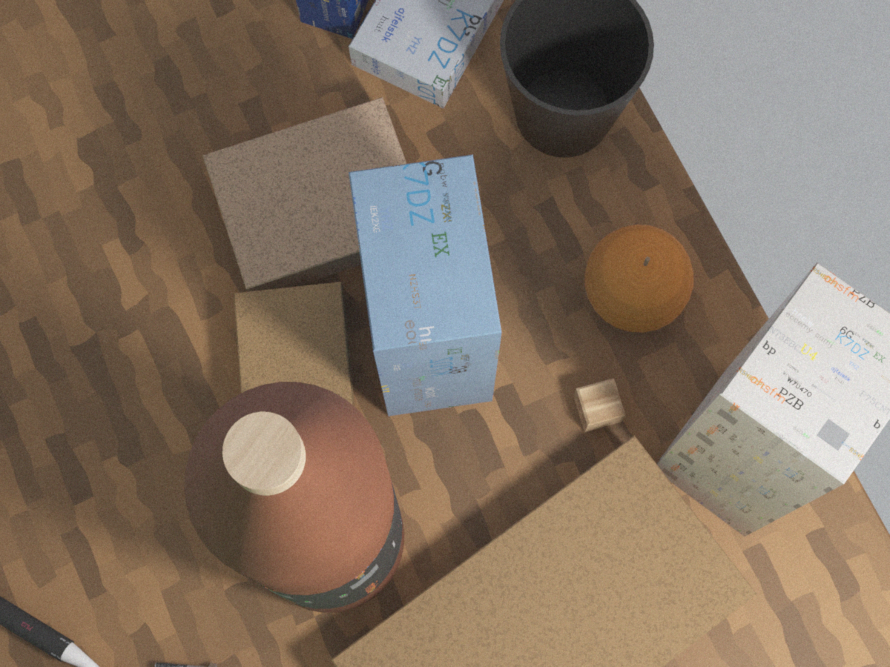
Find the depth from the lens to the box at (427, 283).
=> About 27.6 inches
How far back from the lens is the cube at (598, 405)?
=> About 32.8 inches
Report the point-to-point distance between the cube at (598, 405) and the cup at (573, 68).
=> About 8.8 inches
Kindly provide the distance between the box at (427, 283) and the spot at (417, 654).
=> About 8.7 inches
